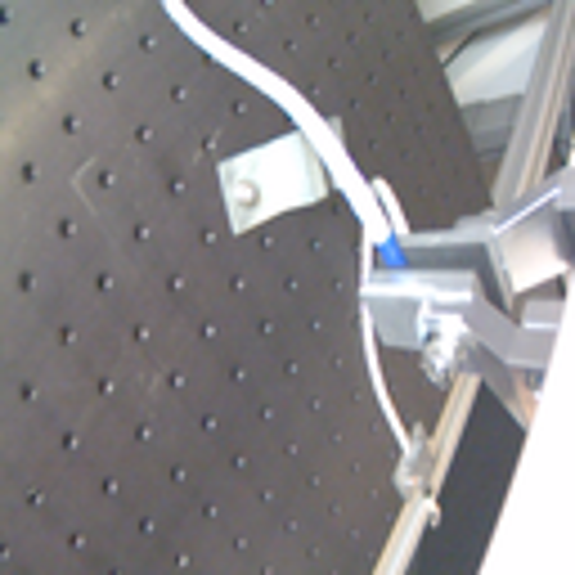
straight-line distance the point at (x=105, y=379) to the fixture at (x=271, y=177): 12 centimetres
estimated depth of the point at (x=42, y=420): 18 centimetres
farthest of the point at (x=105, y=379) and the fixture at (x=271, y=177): the fixture at (x=271, y=177)
